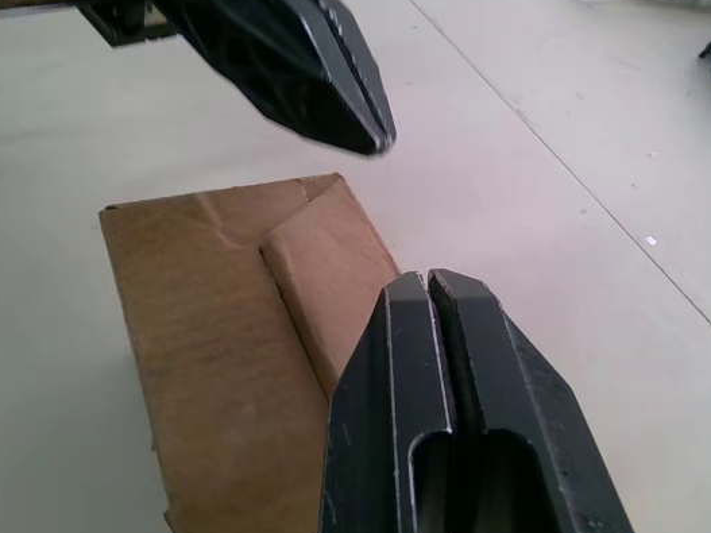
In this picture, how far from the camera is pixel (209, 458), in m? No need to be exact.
Roughly 0.10 m from the viewpoint.
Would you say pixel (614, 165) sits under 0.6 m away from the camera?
Yes.
